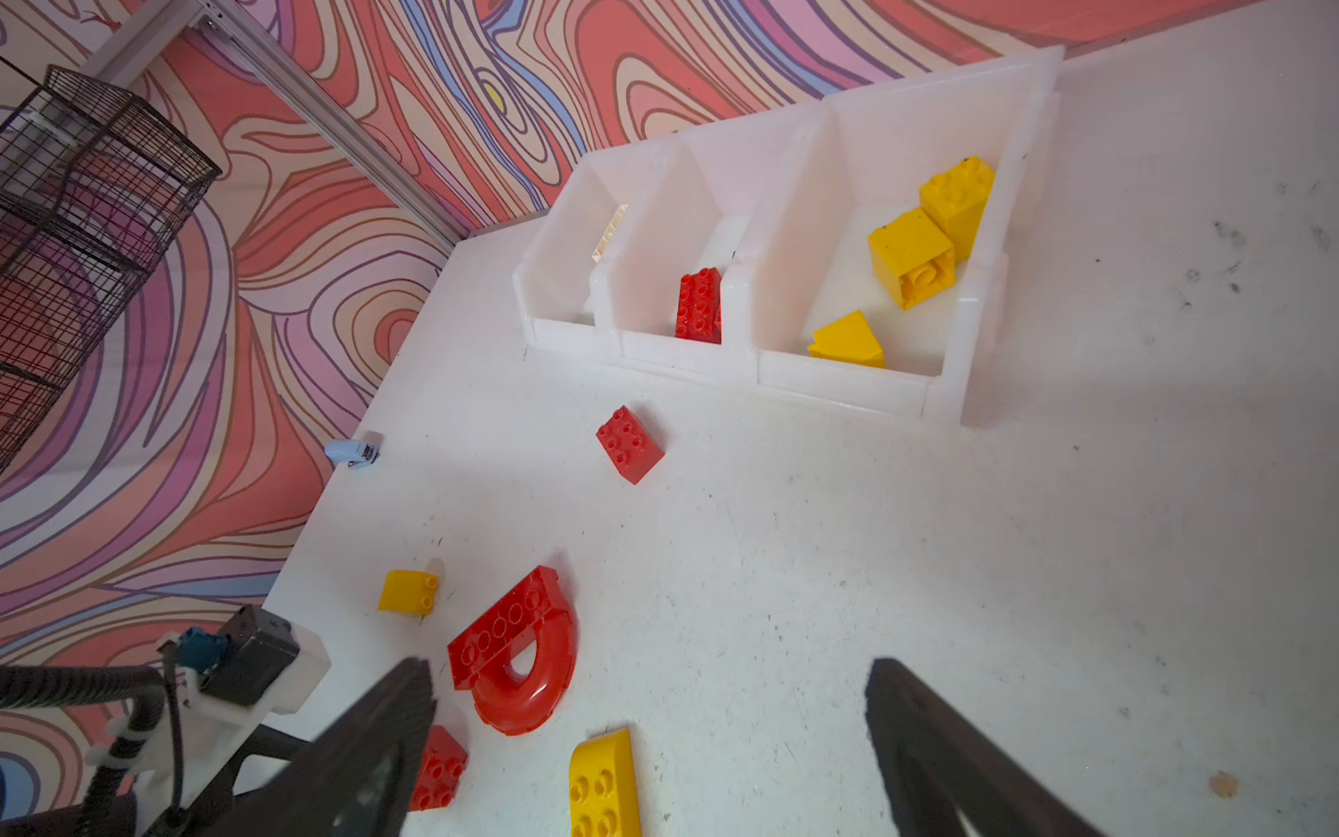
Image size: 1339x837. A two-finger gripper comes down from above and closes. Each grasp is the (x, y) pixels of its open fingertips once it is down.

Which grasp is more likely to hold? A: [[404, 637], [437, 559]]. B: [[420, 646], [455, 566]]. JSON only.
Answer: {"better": "A", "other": "misses"}

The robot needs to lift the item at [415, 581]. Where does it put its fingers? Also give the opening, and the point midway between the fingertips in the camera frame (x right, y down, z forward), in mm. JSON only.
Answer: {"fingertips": [[404, 638], [429, 555]], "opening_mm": 68, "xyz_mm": [-208, 151, 427]}

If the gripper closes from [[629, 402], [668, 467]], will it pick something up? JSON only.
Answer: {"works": true}

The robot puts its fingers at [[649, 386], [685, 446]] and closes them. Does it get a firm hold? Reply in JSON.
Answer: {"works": false, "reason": "misses"}

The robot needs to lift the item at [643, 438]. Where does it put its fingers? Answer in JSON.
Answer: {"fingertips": [[609, 472], [658, 421]]}

